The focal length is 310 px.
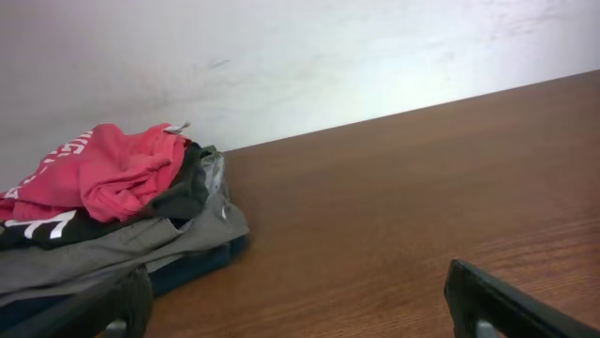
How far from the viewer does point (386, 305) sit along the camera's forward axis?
0.265 meters

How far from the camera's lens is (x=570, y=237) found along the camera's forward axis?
0.968ft

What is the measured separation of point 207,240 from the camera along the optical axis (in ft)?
1.073

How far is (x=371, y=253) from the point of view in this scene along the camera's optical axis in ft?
1.052

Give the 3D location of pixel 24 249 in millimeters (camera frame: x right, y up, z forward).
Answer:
(-296, -85, 323)

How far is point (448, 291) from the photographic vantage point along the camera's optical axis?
0.312ft

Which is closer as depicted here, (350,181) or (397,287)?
(397,287)

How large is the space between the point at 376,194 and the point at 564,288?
0.206 meters

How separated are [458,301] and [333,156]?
1.437 ft

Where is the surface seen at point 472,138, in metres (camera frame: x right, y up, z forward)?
(0.280, 0.050, 0.493)

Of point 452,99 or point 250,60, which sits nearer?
point 250,60

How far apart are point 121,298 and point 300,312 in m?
0.221

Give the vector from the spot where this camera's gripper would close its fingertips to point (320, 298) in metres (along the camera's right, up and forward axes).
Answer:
(0.019, -0.086, 0.188)

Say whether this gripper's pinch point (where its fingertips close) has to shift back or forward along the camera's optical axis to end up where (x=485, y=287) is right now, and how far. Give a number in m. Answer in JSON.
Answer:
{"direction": "back", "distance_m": 0.020}

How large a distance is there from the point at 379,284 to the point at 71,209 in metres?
0.350

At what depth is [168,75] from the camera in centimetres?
53.8

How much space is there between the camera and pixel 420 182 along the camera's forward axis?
0.412 meters

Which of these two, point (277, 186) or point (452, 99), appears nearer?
point (277, 186)

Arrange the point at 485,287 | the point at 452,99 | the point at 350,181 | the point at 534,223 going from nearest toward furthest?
the point at 485,287 → the point at 534,223 → the point at 350,181 → the point at 452,99

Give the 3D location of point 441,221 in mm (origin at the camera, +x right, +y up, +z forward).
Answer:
(159, -58, 344)

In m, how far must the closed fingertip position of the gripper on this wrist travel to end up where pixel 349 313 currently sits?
0.198

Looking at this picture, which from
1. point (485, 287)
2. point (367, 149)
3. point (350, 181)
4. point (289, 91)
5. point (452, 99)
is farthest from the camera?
point (452, 99)

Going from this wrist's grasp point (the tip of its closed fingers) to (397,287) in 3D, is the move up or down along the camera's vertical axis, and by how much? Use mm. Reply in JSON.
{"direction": "down", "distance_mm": 75}

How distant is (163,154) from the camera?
1.207 ft

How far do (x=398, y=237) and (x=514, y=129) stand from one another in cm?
32.6

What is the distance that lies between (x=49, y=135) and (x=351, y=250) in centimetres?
58.4

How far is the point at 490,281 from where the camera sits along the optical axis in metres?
0.076
